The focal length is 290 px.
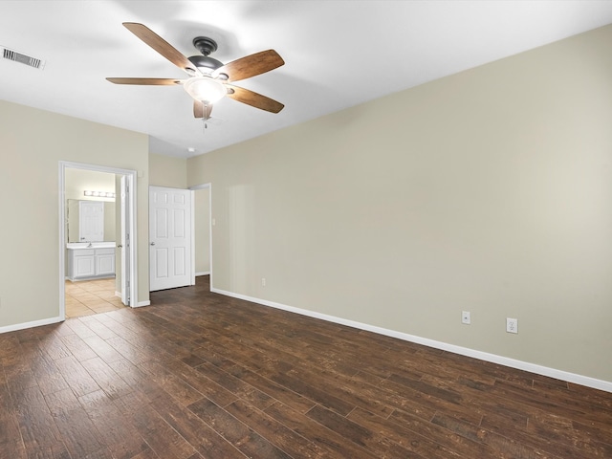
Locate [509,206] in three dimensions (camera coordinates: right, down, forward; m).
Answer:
(1.84, -0.21, 2.62)

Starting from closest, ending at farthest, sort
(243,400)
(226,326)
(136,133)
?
(243,400) → (226,326) → (136,133)

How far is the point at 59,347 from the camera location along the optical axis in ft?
9.96

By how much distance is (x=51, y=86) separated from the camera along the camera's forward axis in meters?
3.06

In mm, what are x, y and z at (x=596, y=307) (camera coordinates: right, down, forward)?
(2292, 616, 2281)

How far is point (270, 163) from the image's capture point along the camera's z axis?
464cm

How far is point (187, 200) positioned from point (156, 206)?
677 millimetres

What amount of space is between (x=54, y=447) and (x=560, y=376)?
143 inches

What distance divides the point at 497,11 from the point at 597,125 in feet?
3.96

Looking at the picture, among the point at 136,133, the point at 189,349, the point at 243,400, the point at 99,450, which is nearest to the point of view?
the point at 99,450

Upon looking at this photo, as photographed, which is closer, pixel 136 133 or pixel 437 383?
pixel 437 383

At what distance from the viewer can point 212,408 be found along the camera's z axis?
2008mm

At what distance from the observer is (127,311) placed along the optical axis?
434cm

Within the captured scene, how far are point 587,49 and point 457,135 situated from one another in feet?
3.47

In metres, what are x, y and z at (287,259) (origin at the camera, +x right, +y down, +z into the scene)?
(-0.28, 0.46, 4.39)

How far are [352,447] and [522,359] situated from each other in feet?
6.17

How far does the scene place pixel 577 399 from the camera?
212cm

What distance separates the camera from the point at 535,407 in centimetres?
202

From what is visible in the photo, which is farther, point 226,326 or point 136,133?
point 136,133

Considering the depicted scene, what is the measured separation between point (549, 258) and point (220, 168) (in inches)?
197

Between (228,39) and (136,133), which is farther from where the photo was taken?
(136,133)

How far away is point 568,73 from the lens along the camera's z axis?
2.37 metres

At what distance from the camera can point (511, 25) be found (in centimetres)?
219
